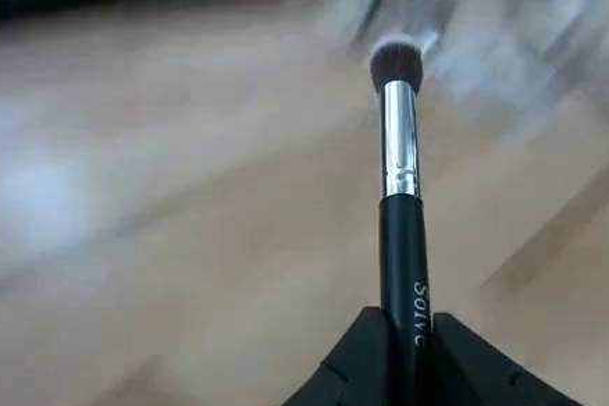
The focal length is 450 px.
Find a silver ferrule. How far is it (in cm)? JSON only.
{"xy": [401, 173], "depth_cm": 11.7}
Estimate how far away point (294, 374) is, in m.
0.124
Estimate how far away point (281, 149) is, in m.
0.181
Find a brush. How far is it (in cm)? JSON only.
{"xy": [398, 72], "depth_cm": 14.1}
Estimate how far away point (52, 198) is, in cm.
14.8
